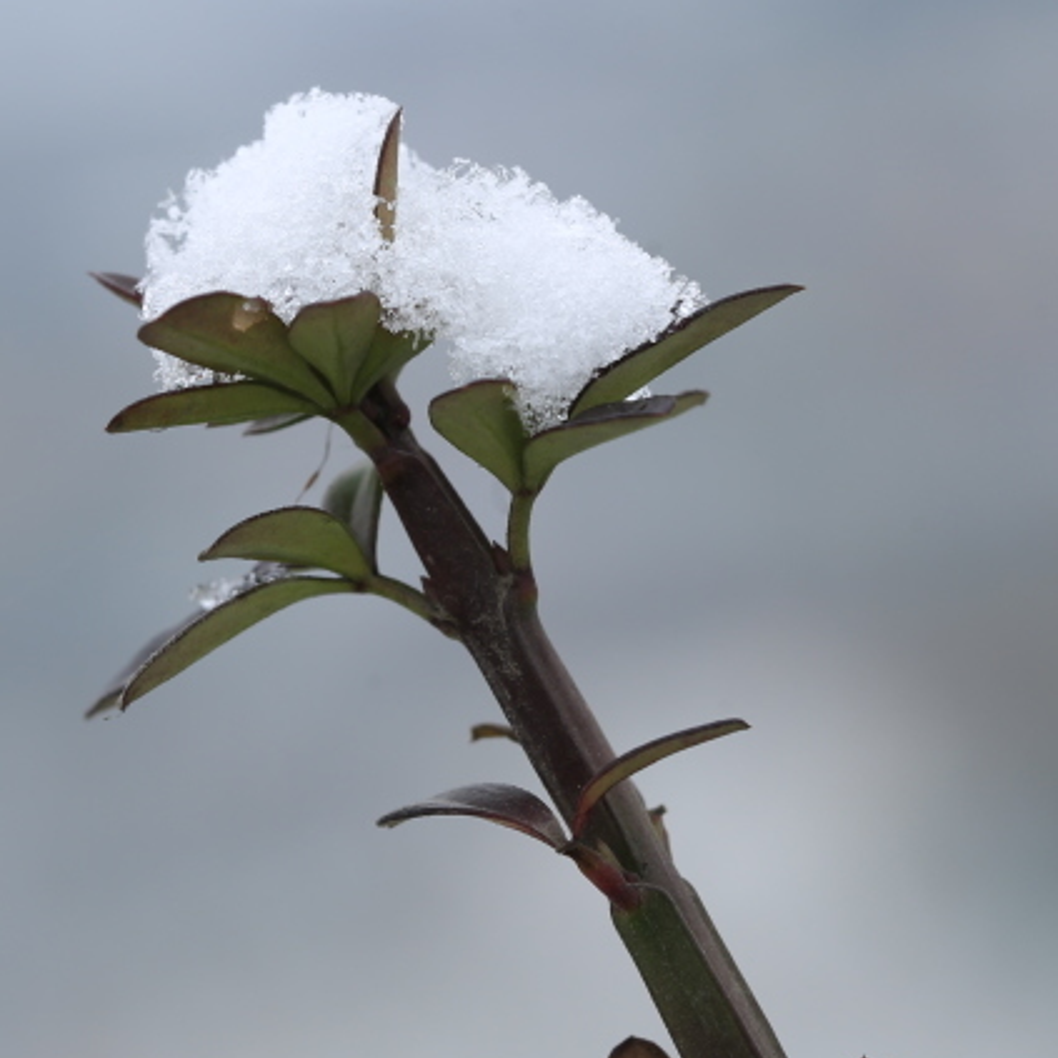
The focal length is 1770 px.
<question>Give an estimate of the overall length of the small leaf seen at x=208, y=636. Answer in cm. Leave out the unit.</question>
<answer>1.3</answer>
